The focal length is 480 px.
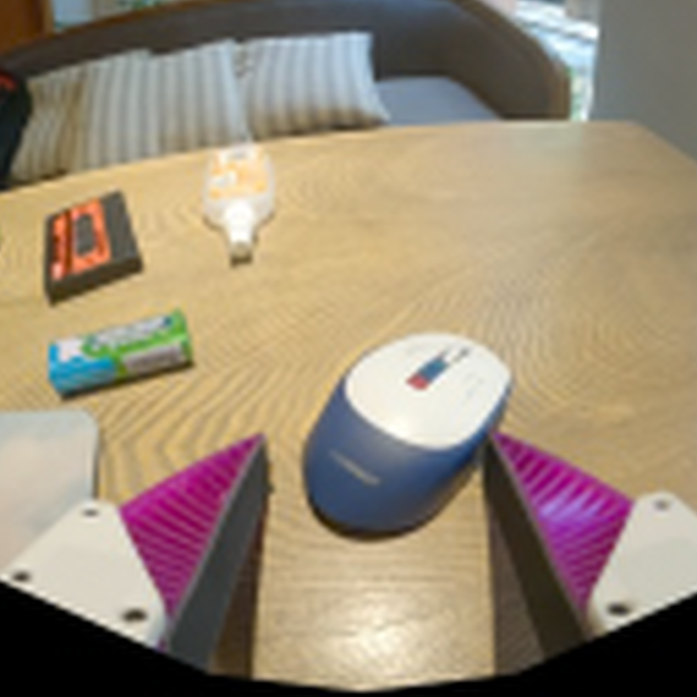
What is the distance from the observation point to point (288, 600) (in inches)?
6.77

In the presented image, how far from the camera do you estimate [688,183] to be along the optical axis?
406 millimetres

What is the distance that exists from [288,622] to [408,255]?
0.25 m

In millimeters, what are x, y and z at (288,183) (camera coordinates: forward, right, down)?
(407, -55, -144)

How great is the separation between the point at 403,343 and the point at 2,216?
1.467ft

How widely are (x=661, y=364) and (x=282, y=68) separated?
1090mm

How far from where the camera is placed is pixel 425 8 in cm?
110.0

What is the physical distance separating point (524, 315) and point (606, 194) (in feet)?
0.68

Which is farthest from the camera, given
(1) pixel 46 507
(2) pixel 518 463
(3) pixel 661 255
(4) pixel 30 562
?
(3) pixel 661 255

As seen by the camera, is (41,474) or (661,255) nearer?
(41,474)

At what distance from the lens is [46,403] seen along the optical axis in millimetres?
237

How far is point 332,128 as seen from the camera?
3.156 feet

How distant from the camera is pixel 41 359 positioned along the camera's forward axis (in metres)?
0.26

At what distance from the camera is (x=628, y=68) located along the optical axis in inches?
34.70

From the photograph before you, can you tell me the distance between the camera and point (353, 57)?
104.7cm

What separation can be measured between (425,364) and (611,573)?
0.447 feet

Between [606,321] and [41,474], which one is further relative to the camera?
[606,321]

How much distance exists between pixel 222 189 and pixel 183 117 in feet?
2.49

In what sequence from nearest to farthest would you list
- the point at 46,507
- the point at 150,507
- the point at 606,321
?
the point at 150,507 → the point at 46,507 → the point at 606,321

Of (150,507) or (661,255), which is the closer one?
(150,507)

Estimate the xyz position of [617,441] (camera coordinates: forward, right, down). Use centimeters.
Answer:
(21.2, 13.3, 5.3)

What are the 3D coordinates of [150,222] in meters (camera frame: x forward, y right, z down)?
(0.371, -0.168, -0.100)

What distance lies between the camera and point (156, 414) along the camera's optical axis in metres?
0.24
